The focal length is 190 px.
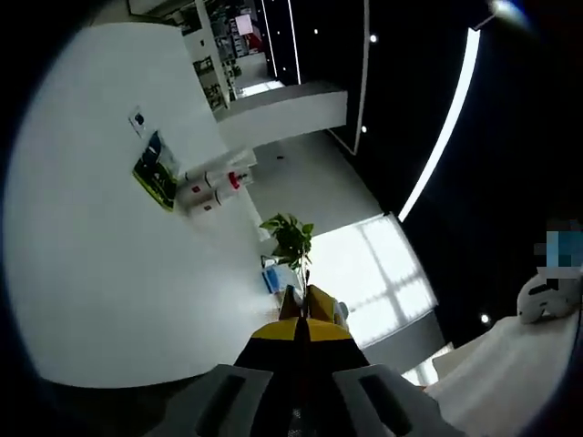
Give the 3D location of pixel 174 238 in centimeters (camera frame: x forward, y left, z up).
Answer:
(28.9, 22.3, -1.4)

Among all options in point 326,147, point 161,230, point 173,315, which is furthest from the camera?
point 326,147

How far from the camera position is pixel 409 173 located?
2.455 meters

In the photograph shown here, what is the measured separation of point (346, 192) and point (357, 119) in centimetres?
126.8

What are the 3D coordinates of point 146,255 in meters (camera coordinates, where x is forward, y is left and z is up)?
(0.198, 0.208, -0.034)

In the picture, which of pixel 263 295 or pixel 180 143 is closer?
pixel 180 143

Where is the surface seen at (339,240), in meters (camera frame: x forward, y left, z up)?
(2.764, -0.572, -0.154)

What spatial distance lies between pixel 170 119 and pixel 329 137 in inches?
152.38

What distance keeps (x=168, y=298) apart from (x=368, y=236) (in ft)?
9.256

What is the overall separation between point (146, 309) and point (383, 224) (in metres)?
3.065

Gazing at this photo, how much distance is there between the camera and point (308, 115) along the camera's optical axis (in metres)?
2.589

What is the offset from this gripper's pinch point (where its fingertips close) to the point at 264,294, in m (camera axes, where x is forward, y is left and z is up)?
(0.737, 0.164, -0.252)

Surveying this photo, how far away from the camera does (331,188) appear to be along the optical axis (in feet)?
10.254

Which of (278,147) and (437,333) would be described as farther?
(278,147)

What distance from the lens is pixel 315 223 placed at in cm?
286.6

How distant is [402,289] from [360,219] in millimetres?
1227

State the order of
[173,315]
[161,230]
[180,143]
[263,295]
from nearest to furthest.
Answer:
[173,315]
[161,230]
[180,143]
[263,295]

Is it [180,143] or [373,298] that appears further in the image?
[373,298]

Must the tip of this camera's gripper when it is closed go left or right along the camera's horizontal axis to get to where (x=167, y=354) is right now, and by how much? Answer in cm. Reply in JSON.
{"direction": "left", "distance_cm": 16.2}

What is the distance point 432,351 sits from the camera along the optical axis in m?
1.858

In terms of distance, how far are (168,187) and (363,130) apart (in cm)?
302.6

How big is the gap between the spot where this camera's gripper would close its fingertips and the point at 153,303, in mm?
197

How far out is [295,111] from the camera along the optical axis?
2.473 meters

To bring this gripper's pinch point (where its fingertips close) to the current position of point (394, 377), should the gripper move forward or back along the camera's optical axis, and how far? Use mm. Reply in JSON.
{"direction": "back", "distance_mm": 79}

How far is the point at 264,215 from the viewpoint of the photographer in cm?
294.2

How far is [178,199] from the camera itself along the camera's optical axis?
33.4 cm

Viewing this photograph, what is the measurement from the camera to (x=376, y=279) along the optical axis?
2465mm
